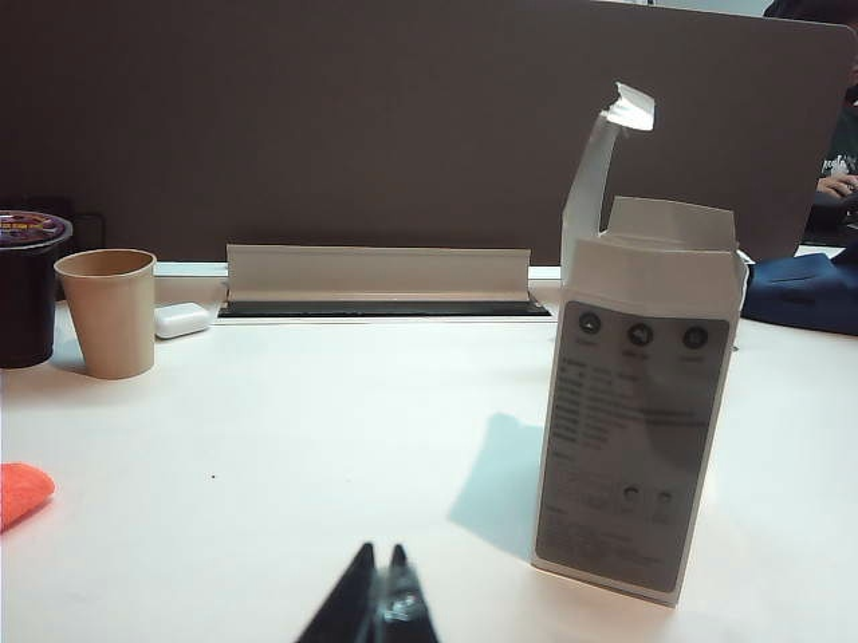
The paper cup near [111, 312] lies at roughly 484 mm from the camera.
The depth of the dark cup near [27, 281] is 483 mm.
